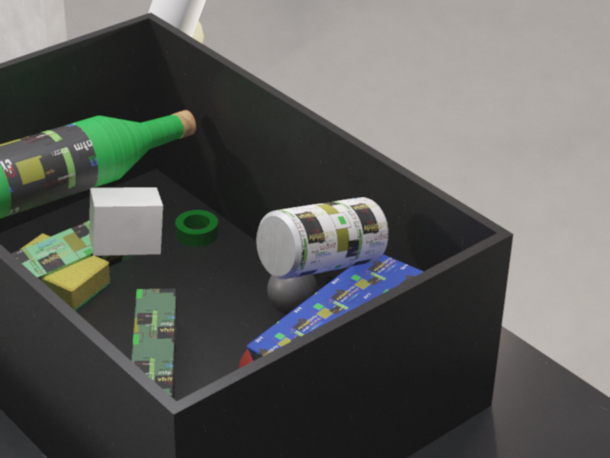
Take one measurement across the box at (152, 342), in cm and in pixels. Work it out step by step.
True span ≈ 4.5 cm
Edges: (133, 342), (176, 343)
Apparent span = √((176 − 133)² + (343 − 342)²) = 43 px
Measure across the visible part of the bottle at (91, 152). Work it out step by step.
True span ≈ 7.4 cm
Edges: (81, 121), (102, 184)
Apparent span = √((102 − 81)² + (184 − 121)²) = 66 px
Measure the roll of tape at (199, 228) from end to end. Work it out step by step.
True span ≈ 5.0 cm
Edges: (175, 228), (217, 228)
Apparent span = 217 − 175 = 42 px
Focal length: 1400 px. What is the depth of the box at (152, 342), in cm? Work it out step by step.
Distance = focal length × true span ÷ apparent span = 1400 × 4.5 ÷ 43 = 146.5 cm
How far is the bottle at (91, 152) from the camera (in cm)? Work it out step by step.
Distance = focal length × true span ÷ apparent span = 1400 × 7.4 ÷ 66 = 157.0 cm
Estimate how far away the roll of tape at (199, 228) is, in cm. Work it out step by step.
Distance = focal length × true span ÷ apparent span = 1400 × 5.0 ÷ 42 = 166.7 cm
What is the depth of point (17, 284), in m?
1.284
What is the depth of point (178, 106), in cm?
172.1
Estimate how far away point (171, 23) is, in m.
1.737
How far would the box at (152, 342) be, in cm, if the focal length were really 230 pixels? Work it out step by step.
Distance = focal length × true span ÷ apparent span = 230 × 4.5 ÷ 43 = 24.1 cm
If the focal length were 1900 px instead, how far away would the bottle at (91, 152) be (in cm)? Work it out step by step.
Distance = focal length × true span ÷ apparent span = 1900 × 7.4 ÷ 66 = 213.0 cm
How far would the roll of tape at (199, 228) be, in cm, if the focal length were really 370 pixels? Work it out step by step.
Distance = focal length × true span ÷ apparent span = 370 × 5.0 ÷ 42 = 44.0 cm
